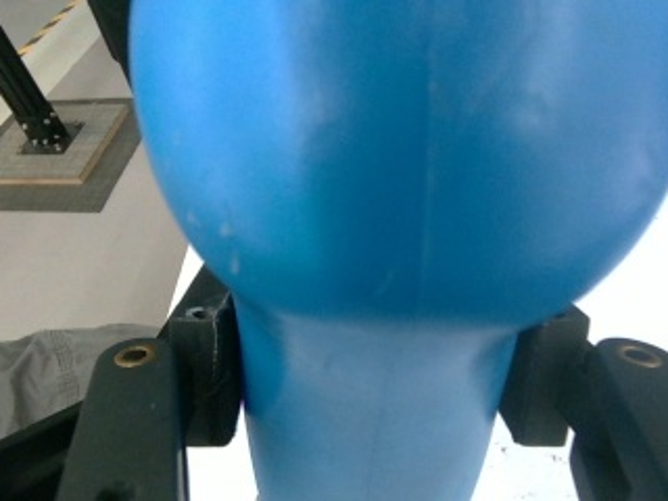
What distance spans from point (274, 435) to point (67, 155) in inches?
66.77

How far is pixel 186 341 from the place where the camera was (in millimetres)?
74

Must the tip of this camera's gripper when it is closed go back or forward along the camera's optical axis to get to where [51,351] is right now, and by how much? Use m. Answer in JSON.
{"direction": "forward", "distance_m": 0.255}

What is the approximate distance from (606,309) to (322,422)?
0.785 feet

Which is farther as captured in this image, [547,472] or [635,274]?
[635,274]

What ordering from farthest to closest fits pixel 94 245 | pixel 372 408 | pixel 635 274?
pixel 94 245 > pixel 635 274 > pixel 372 408

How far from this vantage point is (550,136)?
0.139 ft

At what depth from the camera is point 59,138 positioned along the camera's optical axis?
5.019 feet

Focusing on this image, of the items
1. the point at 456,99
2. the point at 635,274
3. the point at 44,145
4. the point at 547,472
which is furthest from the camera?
the point at 44,145

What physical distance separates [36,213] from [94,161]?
254 millimetres

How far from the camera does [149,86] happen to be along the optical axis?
0.046m

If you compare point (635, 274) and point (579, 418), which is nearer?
point (579, 418)

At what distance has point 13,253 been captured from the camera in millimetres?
1224

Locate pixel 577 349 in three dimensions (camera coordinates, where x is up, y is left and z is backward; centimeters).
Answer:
(-1.6, -4.0, -7.6)

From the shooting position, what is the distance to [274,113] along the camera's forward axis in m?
0.041

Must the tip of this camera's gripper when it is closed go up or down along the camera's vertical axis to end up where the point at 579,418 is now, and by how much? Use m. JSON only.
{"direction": "down", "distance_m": 0.020}

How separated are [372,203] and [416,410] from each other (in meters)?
0.039

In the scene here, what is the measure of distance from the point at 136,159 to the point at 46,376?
1241 mm

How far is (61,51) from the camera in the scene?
1.996 metres

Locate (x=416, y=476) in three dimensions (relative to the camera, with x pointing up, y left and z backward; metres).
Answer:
(-0.040, -0.015, -0.081)

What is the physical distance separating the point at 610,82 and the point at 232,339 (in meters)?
0.066

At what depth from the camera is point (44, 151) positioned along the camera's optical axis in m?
1.509

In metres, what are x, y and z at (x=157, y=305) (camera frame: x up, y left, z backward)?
(-0.134, 0.426, -1.076)

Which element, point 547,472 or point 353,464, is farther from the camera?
point 547,472

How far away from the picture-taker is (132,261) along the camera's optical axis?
1.174 metres

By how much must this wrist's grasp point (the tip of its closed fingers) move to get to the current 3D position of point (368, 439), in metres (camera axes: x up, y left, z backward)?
(-0.024, -0.002, 0.040)

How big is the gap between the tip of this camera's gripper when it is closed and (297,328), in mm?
57
